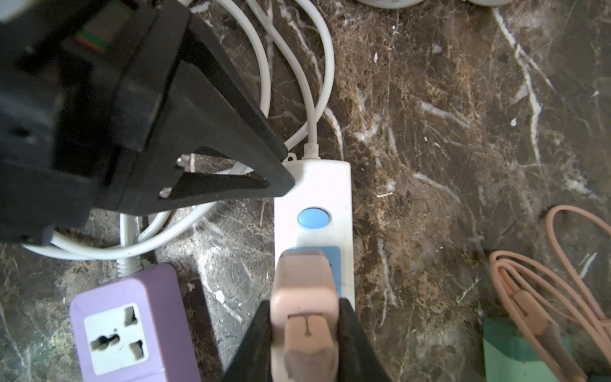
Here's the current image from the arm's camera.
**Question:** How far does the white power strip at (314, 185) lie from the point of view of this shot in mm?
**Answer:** That's 137 millimeters.

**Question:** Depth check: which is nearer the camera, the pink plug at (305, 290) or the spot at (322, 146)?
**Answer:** The pink plug at (305, 290), it seems.

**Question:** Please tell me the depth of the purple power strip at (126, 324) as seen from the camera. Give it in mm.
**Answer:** Depth: 131 millimeters.

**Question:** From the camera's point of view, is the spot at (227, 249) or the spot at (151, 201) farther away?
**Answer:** The spot at (227, 249), by depth.

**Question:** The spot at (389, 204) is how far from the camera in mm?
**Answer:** About 167 millimeters.

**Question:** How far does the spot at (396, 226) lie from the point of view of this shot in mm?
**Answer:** Looks like 167 millimeters.

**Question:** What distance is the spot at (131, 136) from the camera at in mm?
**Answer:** Approximately 62 millimeters.

